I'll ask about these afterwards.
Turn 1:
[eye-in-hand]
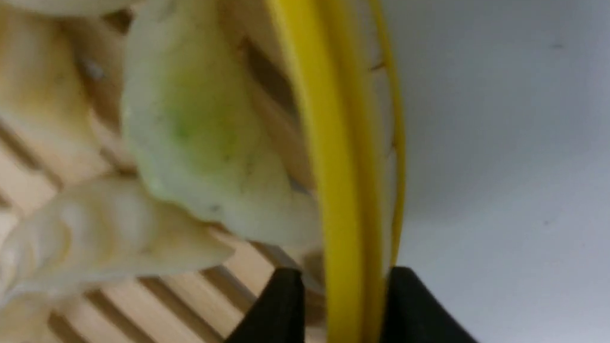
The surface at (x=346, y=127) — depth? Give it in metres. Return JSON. {"result_m": 0.073}
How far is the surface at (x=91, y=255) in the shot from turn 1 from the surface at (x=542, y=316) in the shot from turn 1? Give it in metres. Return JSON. {"result_m": 0.106}
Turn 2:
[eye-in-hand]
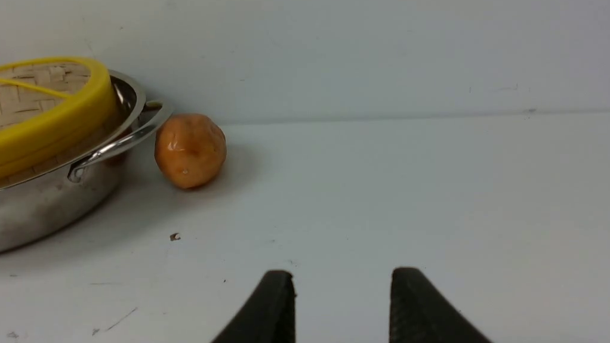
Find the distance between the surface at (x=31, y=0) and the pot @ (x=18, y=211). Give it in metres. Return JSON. {"result_m": 0.262}
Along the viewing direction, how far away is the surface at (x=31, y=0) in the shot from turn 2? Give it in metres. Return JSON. {"result_m": 0.541}
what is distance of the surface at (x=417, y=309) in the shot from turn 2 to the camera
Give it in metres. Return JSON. {"result_m": 0.094}
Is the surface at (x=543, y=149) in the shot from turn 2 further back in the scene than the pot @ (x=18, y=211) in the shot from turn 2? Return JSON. {"result": true}
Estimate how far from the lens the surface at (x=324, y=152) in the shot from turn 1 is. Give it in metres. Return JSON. {"result_m": 0.074}
